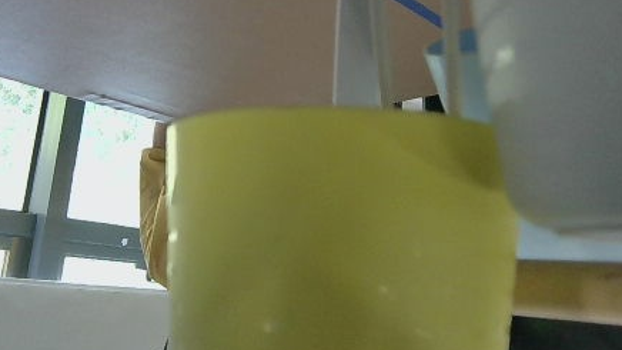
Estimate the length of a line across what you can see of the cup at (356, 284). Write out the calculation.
Real size ~ 5.5 cm
Edges: (170, 284), (512, 284)
Apparent size = 512 - 170 = 342 px
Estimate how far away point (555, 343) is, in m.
0.572
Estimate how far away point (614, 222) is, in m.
0.076
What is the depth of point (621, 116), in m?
0.073
